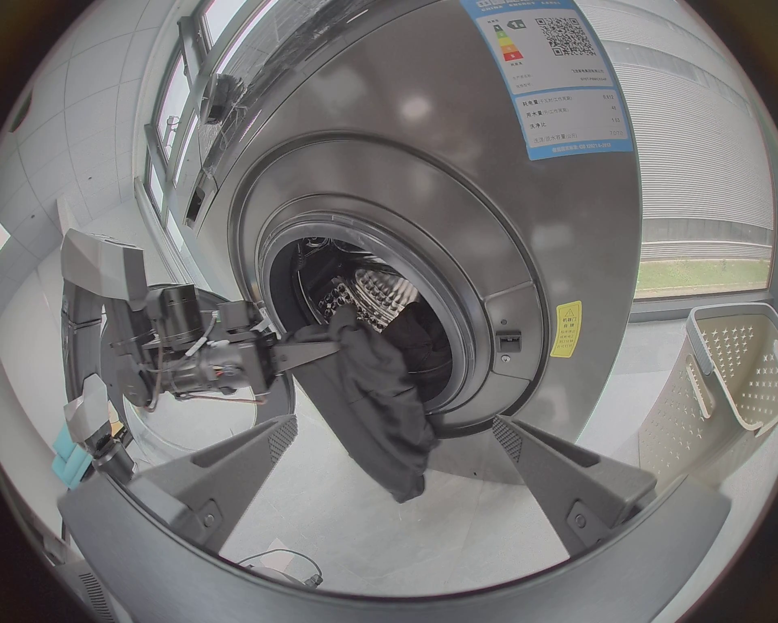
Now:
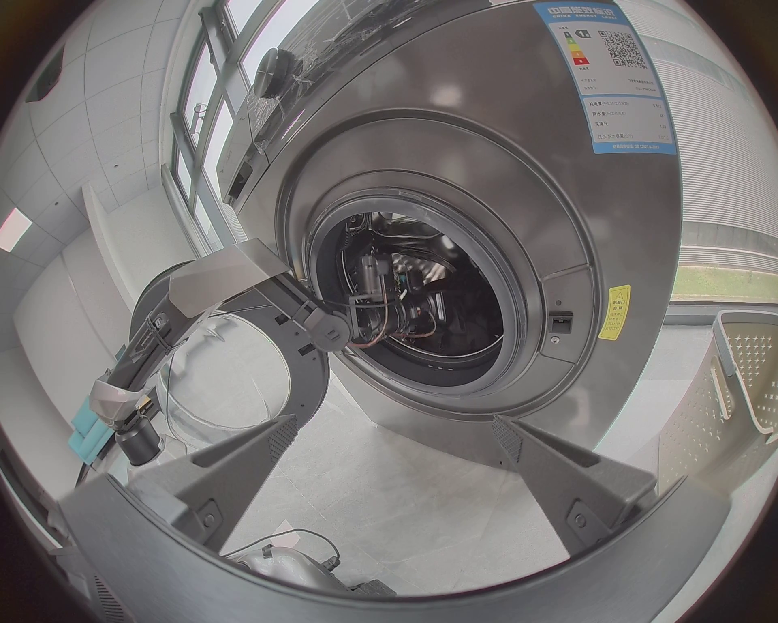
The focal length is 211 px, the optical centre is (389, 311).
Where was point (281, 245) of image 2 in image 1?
[237, 268]
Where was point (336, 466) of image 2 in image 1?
[313, 485]
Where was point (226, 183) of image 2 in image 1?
[184, 205]
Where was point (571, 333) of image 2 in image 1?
[522, 351]
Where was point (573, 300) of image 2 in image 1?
[520, 319]
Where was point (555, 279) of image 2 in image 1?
[498, 298]
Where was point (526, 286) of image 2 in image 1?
[469, 306]
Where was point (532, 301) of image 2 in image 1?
[477, 321]
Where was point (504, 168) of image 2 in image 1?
[432, 186]
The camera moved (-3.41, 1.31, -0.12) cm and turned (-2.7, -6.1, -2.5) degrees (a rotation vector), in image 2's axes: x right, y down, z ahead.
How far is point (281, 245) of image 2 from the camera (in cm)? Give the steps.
Same point in image 1: (237, 268)
Lens distortion: too large to triangulate
Estimated depth ≈ 31.3 cm
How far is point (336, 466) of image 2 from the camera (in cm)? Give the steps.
Same point in image 1: (313, 485)
Lens distortion: too large to triangulate
Estimated depth ≈ 56.5 cm
